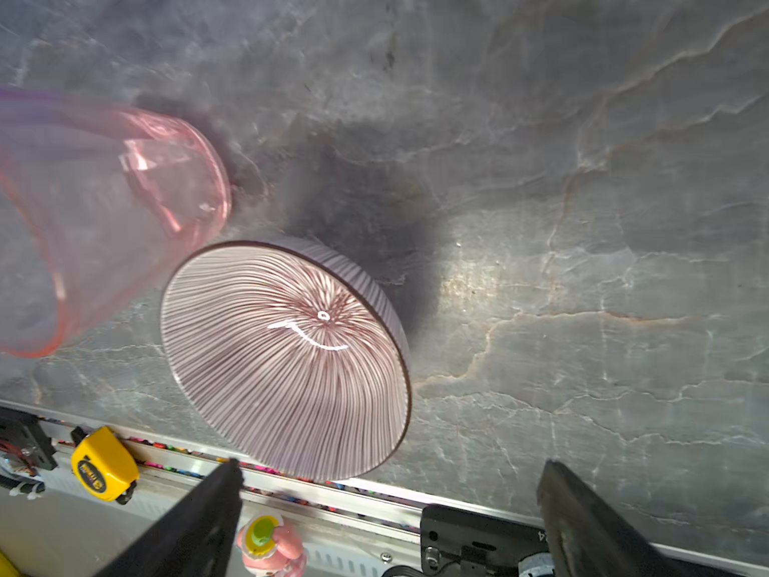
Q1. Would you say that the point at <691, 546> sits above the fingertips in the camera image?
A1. No.

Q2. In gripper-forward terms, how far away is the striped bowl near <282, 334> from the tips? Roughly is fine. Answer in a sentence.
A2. The axial distance from the jaws to the striped bowl near <282, 334> is 0.09 metres.

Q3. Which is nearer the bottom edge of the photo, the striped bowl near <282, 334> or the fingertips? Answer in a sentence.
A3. The fingertips are nearer the bottom of the photo than the striped bowl near <282, 334>.

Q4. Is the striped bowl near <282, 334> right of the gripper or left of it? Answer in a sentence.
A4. To bring the tool in line with the striped bowl near <282, 334>, nudge it left.

